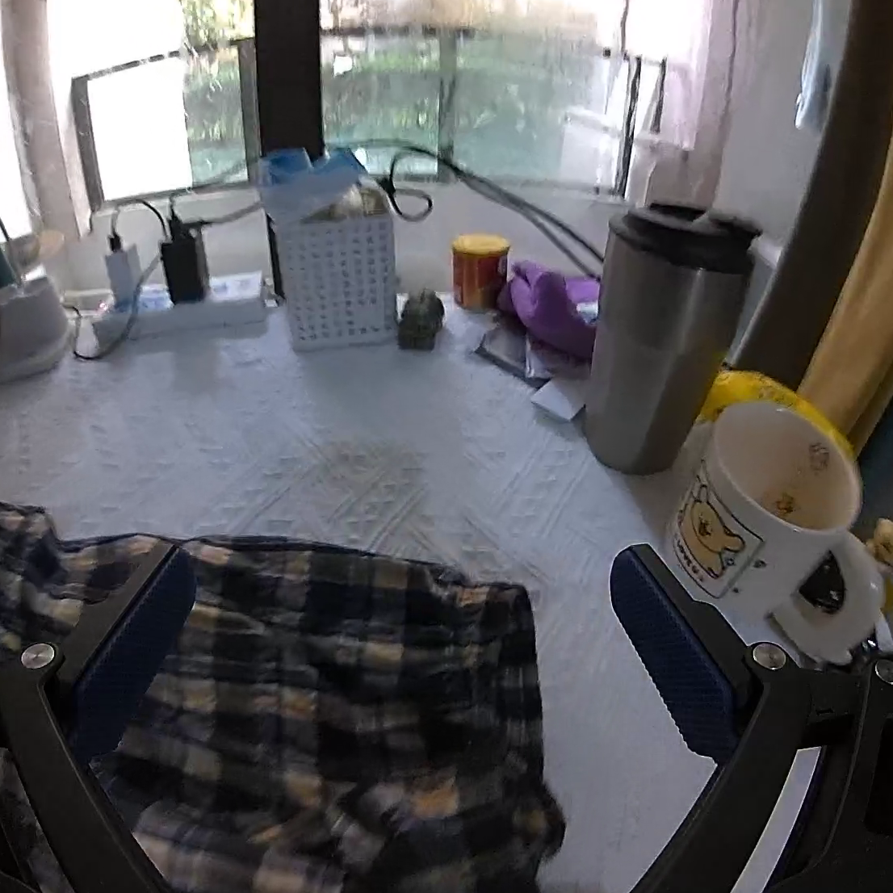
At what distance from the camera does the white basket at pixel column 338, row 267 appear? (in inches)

Depth: 15.2 inches.

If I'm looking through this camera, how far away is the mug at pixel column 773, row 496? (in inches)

About 9.5 inches.

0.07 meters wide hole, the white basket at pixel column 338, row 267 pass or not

No

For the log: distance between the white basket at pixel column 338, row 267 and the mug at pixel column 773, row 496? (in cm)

Around 35.7 centimeters, point to point.

